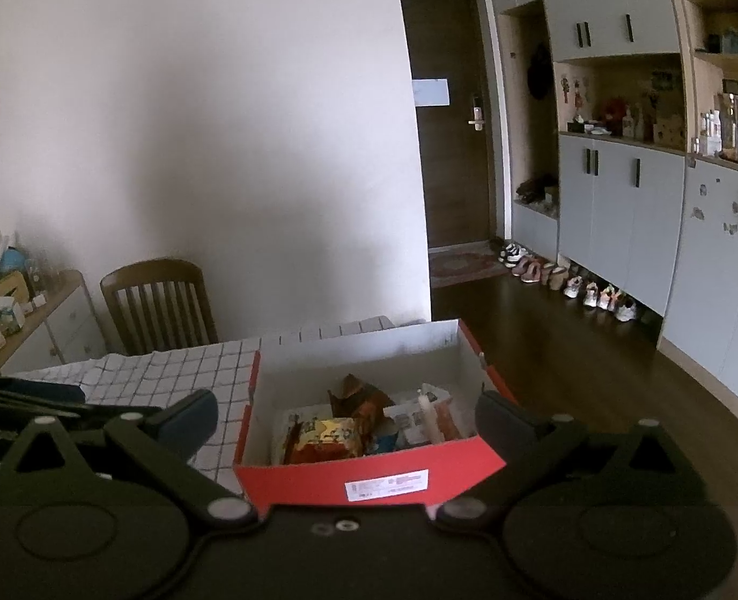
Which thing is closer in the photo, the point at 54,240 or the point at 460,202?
the point at 54,240

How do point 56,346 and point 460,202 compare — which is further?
point 460,202

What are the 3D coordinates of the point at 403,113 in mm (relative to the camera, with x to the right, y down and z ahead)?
(119, -623, 1233)

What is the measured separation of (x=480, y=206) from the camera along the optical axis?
3136mm

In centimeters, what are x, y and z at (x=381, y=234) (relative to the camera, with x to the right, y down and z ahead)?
(4.3, -23.2, 140.0)

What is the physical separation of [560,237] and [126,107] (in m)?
2.498

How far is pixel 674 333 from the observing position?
1.538 metres

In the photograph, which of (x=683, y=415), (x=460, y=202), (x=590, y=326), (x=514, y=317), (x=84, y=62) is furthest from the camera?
(x=460, y=202)

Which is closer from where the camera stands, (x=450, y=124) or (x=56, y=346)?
(x=56, y=346)

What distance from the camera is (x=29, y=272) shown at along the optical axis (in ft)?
3.425

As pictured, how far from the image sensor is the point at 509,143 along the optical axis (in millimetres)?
2755

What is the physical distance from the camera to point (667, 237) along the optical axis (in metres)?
1.493

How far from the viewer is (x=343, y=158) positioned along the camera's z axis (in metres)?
1.263

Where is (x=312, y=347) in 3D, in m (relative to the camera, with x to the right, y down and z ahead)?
(-0.075, 0.063, 0.527)

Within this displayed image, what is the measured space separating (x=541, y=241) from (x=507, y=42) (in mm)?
1529

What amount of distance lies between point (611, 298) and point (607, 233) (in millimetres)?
382

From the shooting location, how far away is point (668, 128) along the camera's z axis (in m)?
1.450

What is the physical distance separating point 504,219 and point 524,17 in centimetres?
164.6

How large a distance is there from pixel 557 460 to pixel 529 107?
3.208 meters

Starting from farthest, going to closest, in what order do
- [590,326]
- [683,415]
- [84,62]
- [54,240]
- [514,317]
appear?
[514,317]
[590,326]
[683,415]
[54,240]
[84,62]

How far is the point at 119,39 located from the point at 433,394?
140.0 cm

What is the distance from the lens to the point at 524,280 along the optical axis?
2.596 meters

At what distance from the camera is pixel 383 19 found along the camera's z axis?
1.082 m
